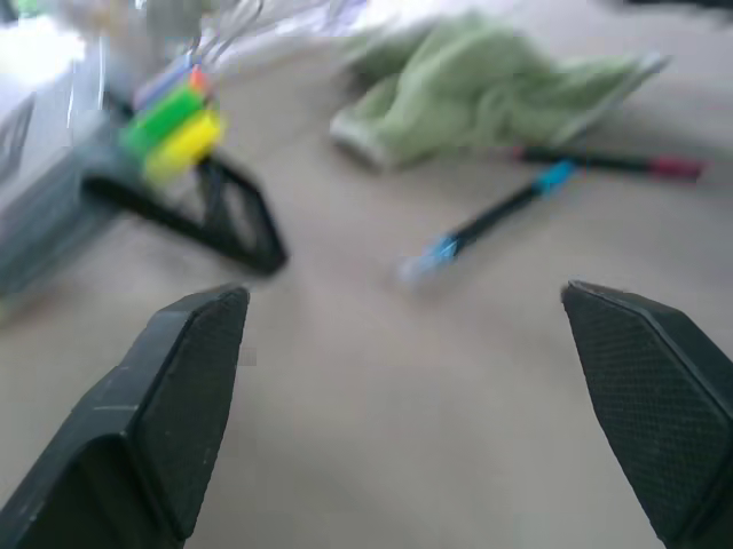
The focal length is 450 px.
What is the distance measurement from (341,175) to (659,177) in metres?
0.191

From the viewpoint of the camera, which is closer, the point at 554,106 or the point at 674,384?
the point at 674,384

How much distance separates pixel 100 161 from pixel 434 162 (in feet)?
0.636

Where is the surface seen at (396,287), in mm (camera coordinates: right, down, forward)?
(14, 3, 207)

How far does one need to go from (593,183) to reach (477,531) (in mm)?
212

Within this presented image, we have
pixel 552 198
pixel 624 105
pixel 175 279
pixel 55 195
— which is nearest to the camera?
pixel 55 195

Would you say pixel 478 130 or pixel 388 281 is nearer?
pixel 388 281

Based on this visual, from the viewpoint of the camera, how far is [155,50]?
0.325 metres

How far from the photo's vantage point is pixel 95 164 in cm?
13.6

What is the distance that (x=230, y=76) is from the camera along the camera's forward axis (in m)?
0.361

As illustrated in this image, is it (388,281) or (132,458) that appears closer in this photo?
(132,458)

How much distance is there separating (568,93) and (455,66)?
82 mm

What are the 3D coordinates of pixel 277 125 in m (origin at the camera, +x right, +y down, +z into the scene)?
(-0.061, -0.108, 0.311)

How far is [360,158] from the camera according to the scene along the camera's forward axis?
0.934 feet

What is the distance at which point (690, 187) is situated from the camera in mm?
265

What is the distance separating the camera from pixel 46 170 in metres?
0.140

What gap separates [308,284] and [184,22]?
0.839 feet

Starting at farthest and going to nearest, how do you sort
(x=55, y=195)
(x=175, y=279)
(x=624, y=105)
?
(x=624, y=105)
(x=175, y=279)
(x=55, y=195)

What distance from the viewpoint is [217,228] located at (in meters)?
0.171

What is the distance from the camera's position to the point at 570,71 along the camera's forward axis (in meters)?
0.307

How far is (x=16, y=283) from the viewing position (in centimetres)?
16.5

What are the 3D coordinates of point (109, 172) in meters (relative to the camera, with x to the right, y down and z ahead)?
(-0.078, -0.034, 0.137)

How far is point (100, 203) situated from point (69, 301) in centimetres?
8.2
